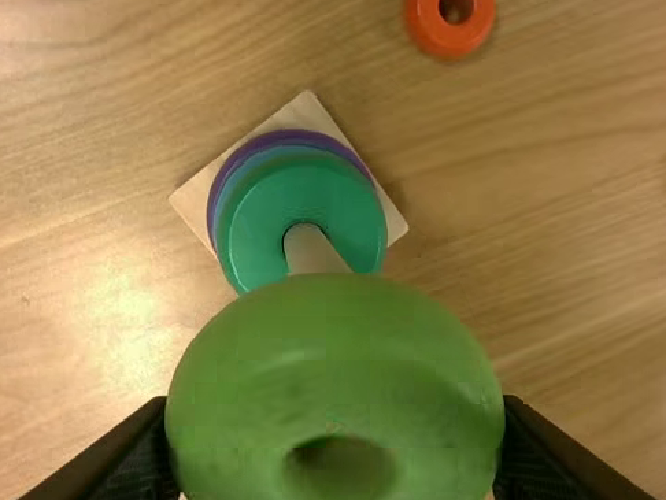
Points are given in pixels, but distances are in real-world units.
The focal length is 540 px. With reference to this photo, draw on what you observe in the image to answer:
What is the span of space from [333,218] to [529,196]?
0.149 meters

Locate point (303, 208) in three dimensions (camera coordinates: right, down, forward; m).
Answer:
(-0.010, -0.014, 0.187)

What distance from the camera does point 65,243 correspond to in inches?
10.35

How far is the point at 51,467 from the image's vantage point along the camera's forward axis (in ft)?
0.937

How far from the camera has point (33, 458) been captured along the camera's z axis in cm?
28.3

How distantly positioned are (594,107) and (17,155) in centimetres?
29.5

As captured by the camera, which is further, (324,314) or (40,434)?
(40,434)

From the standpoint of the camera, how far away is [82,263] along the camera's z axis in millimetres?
266

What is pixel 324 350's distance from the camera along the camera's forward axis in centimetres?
7.4

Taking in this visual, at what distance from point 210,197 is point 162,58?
7.3cm

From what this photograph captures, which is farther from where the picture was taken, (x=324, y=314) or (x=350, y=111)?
(x=350, y=111)

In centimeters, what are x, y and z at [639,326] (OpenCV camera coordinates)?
(18.3, 4.6, 31.9)

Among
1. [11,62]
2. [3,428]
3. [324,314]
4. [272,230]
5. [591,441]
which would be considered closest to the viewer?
[324,314]

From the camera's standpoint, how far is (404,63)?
26.9 cm

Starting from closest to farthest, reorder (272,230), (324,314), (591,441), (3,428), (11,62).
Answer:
(324,314), (272,230), (11,62), (3,428), (591,441)

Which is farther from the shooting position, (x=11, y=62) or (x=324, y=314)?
(x=11, y=62)

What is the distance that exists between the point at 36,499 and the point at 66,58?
23.7 cm

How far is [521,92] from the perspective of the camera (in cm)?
28.0

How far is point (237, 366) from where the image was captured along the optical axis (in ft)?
0.248

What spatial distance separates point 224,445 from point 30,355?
0.241 metres

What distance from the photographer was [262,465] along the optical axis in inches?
3.06

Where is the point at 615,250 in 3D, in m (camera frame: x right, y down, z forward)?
(0.163, 0.000, 0.307)
